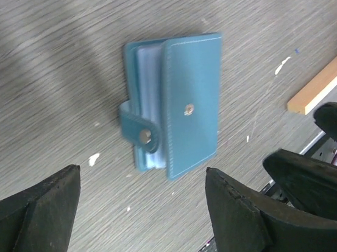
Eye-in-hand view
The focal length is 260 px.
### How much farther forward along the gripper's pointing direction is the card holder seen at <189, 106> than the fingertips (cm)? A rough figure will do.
6cm or so.

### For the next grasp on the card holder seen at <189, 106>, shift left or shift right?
It's right for the card holder seen at <189, 106>.

